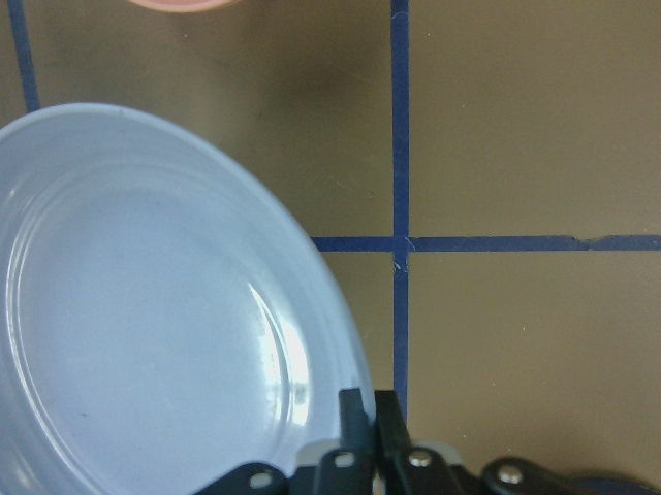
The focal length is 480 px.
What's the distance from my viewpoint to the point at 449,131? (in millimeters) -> 289 millimeters
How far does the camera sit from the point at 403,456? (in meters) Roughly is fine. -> 0.12 meters
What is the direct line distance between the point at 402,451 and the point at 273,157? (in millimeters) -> 222 millimeters
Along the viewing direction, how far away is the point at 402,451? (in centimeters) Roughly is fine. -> 12 centimeters
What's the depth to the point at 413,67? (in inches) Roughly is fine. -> 11 inches
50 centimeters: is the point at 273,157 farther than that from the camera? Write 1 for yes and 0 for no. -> 0
